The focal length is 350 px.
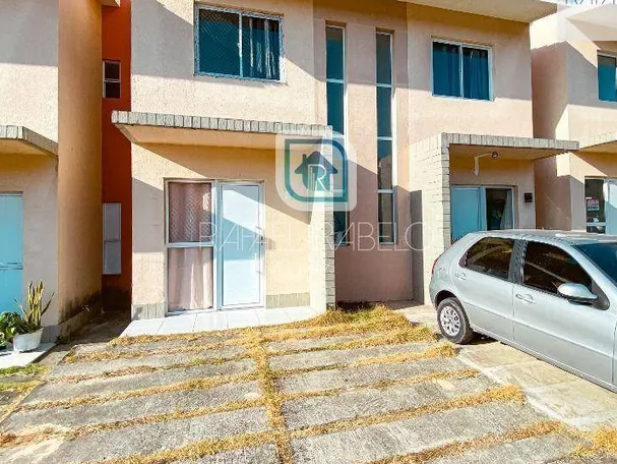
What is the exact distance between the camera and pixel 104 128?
8.04 meters

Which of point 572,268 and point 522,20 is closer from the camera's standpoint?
point 572,268

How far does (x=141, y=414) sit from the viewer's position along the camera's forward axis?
3.44 meters

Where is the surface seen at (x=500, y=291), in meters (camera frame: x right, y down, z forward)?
(2.26, 0.69, 4.03)

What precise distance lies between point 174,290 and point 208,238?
1152mm

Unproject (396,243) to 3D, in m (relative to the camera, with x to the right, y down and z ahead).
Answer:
(1.92, 0.24, 7.42)

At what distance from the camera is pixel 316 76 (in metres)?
7.00

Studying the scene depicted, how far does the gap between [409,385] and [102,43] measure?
9.49 metres

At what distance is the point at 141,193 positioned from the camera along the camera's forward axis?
631 cm

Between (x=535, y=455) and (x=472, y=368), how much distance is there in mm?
1472

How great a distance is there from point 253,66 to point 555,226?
8.17m

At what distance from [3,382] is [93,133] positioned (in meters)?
5.01

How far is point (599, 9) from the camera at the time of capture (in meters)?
7.72

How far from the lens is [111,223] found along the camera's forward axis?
26.0 ft

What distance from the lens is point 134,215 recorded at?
6.26m

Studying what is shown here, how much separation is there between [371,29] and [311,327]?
6.24 metres

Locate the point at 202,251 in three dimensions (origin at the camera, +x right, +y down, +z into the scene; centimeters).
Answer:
(-202, 37, 671)

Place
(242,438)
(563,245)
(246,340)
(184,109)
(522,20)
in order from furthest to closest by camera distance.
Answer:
1. (522,20)
2. (184,109)
3. (246,340)
4. (563,245)
5. (242,438)

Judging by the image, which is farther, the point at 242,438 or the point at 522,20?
the point at 522,20

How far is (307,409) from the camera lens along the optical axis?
11.2ft

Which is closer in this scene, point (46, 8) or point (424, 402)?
point (424, 402)

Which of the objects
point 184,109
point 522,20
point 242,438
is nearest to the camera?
point 242,438

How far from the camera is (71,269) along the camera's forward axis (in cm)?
630
